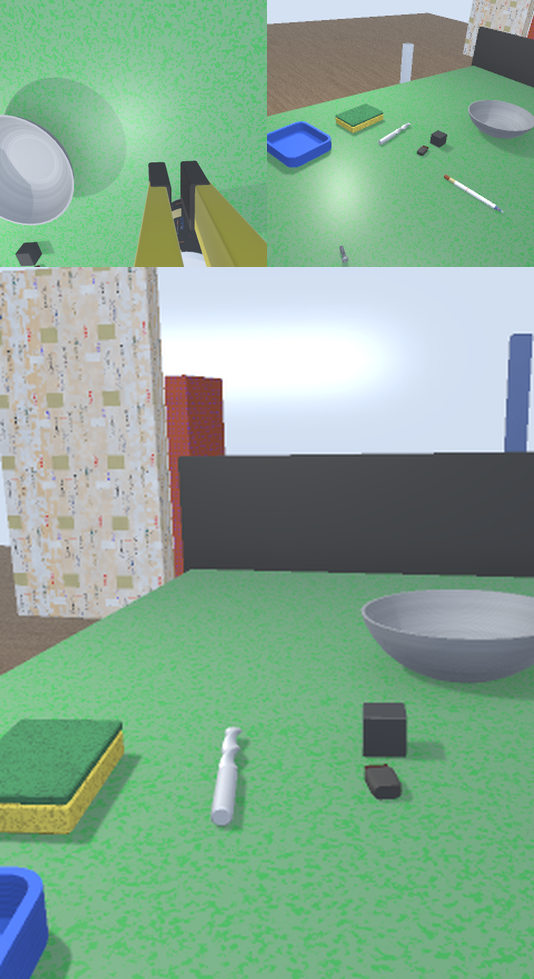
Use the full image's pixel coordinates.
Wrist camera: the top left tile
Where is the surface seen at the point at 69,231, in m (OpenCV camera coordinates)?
(-0.110, 0.170, 0.439)

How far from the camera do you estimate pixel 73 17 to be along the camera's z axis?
12.32 inches

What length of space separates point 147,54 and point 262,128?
17.4 centimetres

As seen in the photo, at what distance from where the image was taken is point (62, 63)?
13.23 inches

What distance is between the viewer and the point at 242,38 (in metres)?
0.288

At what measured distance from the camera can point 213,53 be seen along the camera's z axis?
299 mm

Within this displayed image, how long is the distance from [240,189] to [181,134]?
0.389 feet

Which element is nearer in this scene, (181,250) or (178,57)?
(181,250)

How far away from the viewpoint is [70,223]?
43.2 centimetres

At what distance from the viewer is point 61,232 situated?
0.443 meters

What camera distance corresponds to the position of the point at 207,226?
3.15 inches

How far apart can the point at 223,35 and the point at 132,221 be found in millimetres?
300

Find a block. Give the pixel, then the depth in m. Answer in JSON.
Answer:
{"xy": [29, 254], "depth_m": 0.436}

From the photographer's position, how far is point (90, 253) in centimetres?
44.9

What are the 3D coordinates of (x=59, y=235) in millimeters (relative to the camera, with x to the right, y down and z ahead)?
(-129, 178, 446)

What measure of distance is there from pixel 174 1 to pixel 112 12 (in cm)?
7.4

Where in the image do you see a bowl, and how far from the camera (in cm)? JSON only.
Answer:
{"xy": [16, 169], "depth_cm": 40.6}

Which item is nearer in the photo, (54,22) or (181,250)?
(181,250)
